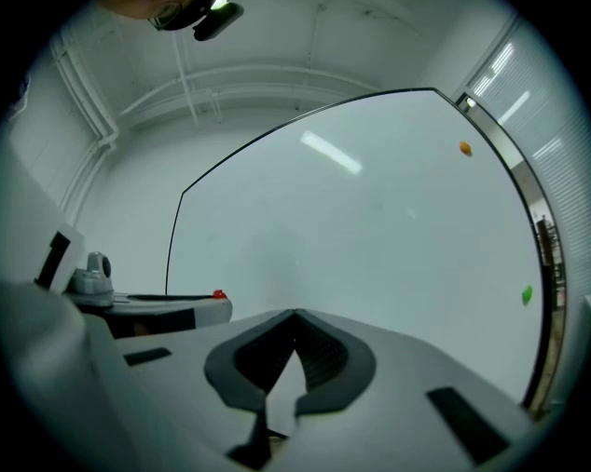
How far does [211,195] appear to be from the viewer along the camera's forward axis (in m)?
0.460

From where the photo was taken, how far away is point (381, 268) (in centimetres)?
19.0

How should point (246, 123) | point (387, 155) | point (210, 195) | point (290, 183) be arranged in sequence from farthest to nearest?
1. point (246, 123)
2. point (210, 195)
3. point (290, 183)
4. point (387, 155)

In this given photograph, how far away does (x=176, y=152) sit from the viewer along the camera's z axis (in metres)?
1.126

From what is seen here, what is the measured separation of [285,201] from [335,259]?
0.533 feet

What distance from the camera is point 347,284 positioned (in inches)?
8.11

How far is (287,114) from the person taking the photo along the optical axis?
1.581m

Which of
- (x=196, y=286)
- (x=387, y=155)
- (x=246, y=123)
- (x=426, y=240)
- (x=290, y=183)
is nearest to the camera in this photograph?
(x=426, y=240)

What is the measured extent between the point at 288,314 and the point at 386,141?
0.355m

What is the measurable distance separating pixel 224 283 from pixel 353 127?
0.503 m

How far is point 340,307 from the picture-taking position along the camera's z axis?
200 mm

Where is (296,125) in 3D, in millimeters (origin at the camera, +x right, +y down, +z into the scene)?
(4, -342, 368)

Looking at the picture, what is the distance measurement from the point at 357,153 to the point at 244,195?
0.300m

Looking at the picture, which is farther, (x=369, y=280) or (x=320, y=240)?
(x=320, y=240)

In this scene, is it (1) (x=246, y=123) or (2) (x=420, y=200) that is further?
(1) (x=246, y=123)

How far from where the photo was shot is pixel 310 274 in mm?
236

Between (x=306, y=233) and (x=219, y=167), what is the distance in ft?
1.608

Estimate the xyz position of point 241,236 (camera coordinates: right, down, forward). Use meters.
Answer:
(-0.131, 0.000, 0.333)

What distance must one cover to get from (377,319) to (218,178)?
2.013ft

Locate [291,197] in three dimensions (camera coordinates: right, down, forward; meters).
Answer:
(-0.009, -0.083, 0.298)

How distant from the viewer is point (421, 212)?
180 millimetres

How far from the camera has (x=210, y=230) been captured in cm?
40.4

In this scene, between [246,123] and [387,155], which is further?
[246,123]
